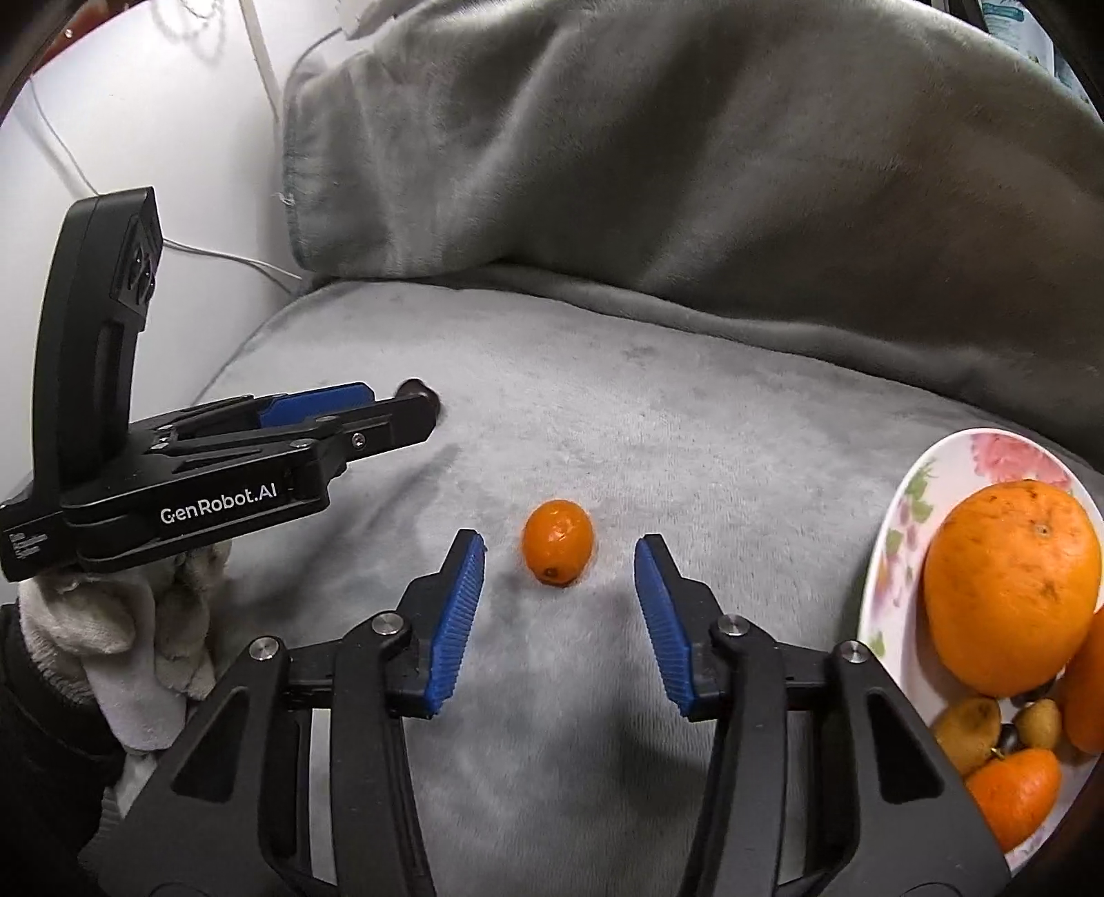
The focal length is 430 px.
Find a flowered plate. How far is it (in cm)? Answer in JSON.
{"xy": [891, 611], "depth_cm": 8.7}
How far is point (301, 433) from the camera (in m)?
0.115
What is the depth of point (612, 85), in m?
0.137
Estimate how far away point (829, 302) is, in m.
0.172
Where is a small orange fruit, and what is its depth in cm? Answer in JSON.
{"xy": [557, 540], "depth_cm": 13.2}
